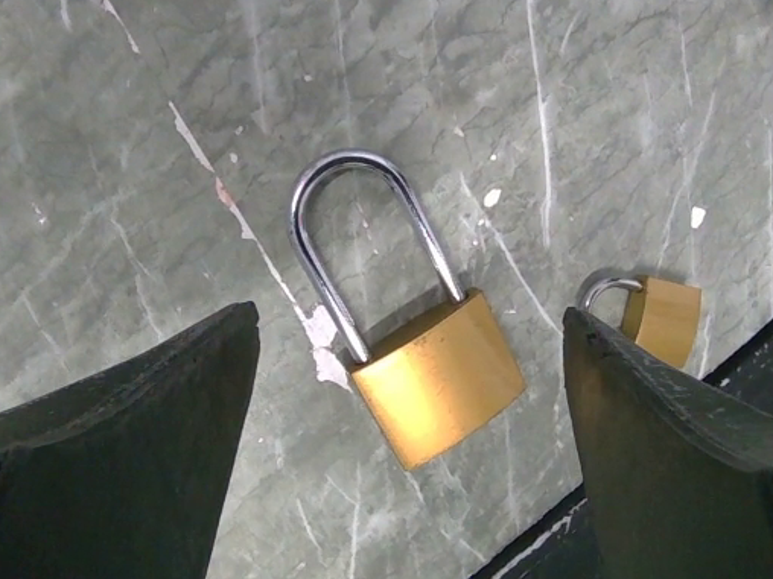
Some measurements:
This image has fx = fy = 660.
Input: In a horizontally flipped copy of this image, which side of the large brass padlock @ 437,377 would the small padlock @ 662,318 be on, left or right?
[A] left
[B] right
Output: A
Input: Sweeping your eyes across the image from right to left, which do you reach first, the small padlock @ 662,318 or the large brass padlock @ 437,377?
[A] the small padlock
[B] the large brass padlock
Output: A
